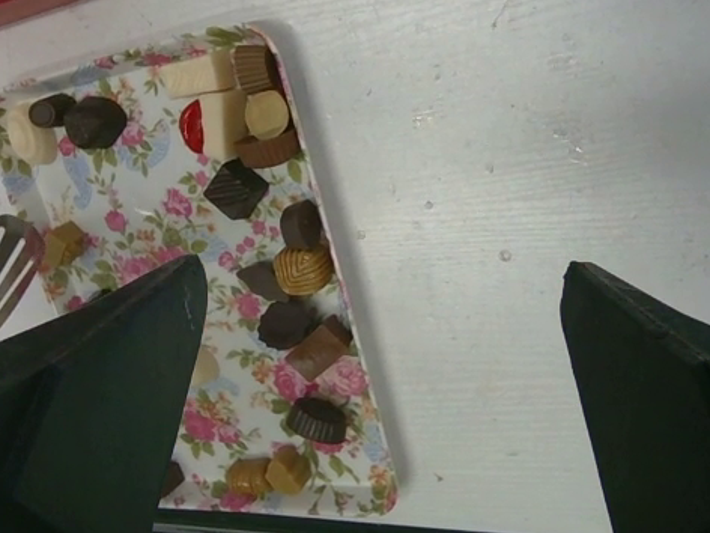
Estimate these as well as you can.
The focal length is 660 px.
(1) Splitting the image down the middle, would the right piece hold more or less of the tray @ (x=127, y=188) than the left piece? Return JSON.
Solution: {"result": "less"}
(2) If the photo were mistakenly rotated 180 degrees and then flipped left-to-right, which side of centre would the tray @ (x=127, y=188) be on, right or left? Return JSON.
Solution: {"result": "left"}
